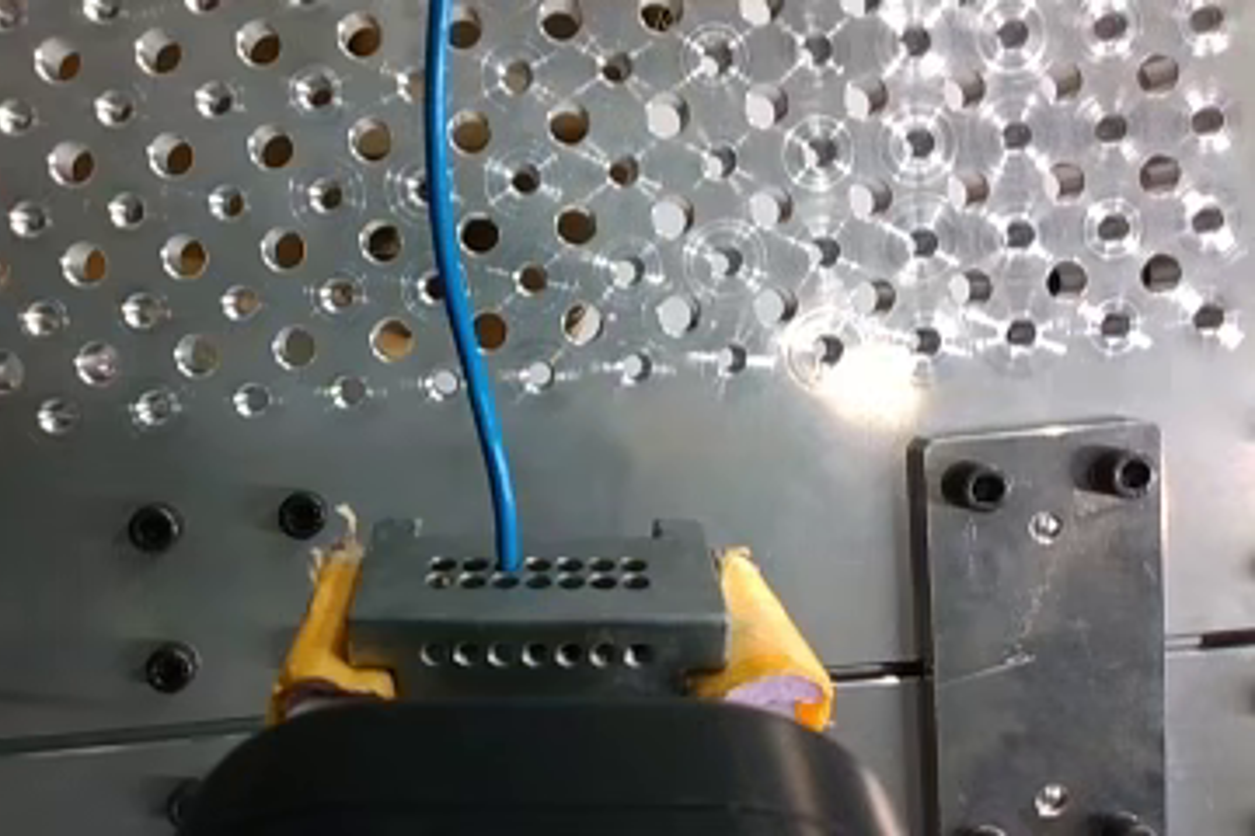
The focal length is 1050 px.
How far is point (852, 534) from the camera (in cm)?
22.4
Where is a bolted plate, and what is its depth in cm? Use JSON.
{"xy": [1040, 611], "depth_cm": 22.2}
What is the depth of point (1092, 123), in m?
0.215
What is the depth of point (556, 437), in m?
0.220
